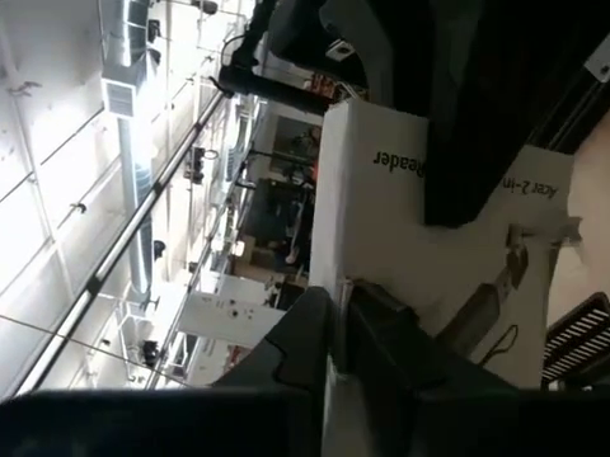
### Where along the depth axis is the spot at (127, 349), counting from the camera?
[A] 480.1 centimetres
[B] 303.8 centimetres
A

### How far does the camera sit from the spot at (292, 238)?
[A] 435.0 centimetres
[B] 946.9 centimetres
A

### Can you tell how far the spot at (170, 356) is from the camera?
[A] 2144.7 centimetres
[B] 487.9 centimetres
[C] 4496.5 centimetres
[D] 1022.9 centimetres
B

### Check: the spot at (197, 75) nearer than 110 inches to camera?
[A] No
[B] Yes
A

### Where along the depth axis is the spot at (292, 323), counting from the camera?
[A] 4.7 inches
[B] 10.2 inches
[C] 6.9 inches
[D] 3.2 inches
D

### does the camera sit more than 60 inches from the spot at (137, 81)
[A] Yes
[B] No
A

